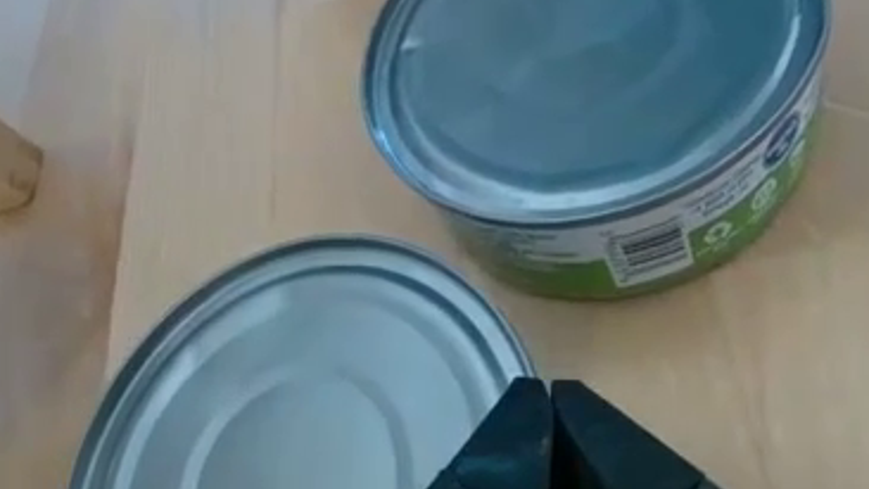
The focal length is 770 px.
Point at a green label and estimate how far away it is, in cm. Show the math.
Position in the image: (727, 231)
Edge pixels: (491, 271), (791, 191)
Span in pixels = √((791 - 491)² + (271 - 191)²) = 310 px
Real span ≈ 5.7 cm
Depth = focal length × real span / span in pixels = 770 × 5.7 / 310 = 14.2 cm
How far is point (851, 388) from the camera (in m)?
0.127
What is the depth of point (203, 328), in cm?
13.5
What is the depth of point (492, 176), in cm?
13.1
